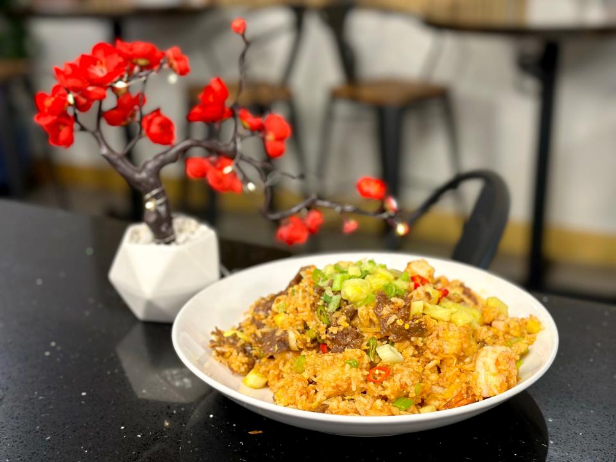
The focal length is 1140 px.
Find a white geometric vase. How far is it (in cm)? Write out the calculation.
Pixel: (164, 269)
Opposite edges: (118, 292), (217, 242)
Span in the image = sqrt((217 - 118)^2 + (292 - 242)^2) = 111 px
Physical span: about 8.8 cm
Depth = focal length * physical span / span in the image = 1140 * 8.8 / 111 = 90.4 cm
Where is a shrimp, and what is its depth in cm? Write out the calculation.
Pixel: (495, 370)
Opposite edges: (487, 396), (500, 346)
Span in the image = sqrt((500 - 487)^2 + (396 - 346)^2) = 52 px
Physical span: about 3.3 cm
Depth = focal length * physical span / span in the image = 1140 * 3.3 / 52 = 72.3 cm
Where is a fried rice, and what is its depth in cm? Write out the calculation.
Pixel: (377, 342)
Opposite edges: (210, 342), (531, 342)
Span in the image = 531 - 210 = 321 px
Physical span: about 21.6 cm
Depth = focal length * physical span / span in the image = 1140 * 21.6 / 321 = 76.7 cm
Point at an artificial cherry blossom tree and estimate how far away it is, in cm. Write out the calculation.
Pixel: (212, 151)
Opposite edges: (55, 74), (404, 233)
Span in the image = sqrt((404 - 55)^2 + (233 - 74)^2) = 384 px
Physical span: about 29.5 cm
Depth = focal length * physical span / span in the image = 1140 * 29.5 / 384 = 87.6 cm
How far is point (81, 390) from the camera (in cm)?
82.5
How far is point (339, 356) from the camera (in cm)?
75.2
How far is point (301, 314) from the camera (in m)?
0.784
